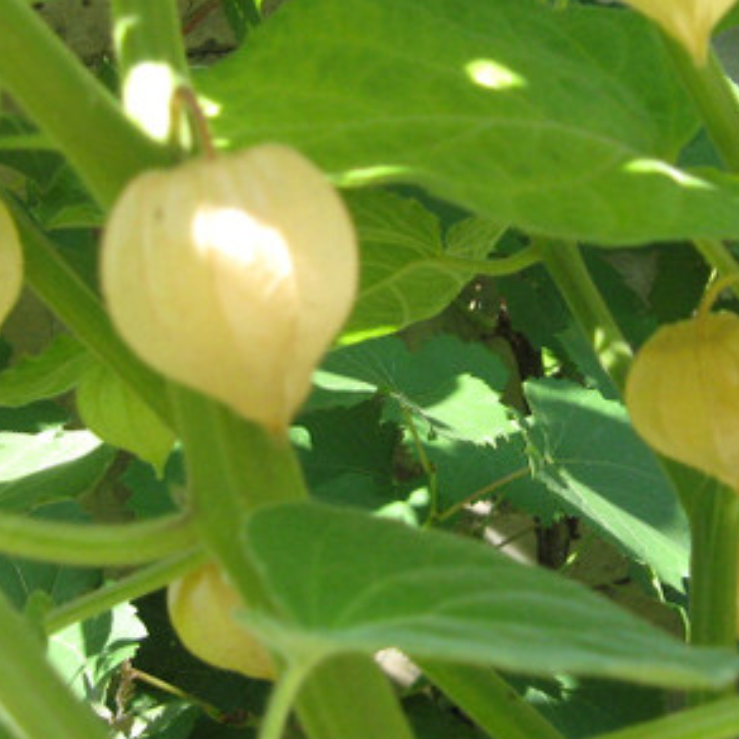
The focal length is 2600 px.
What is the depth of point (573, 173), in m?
0.426
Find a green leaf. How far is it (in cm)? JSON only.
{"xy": [489, 107], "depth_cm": 42.9}
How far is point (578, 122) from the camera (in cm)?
43.0
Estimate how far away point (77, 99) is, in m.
0.398
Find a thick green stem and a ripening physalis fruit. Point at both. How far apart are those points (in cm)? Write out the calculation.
Thick green stem: at (714, 727), depth ≈ 38.5 cm
Ripening physalis fruit: at (234, 277), depth ≈ 36.2 cm
Gap across the image ≈ 9.7 cm
Depth gap = 38.5 - 36.2 = 2.3 cm
Distance = sqrt(gap across the image^2 + depth gap^2) = sqrt(9.7^2 + 2.3^2) = 10.0 cm
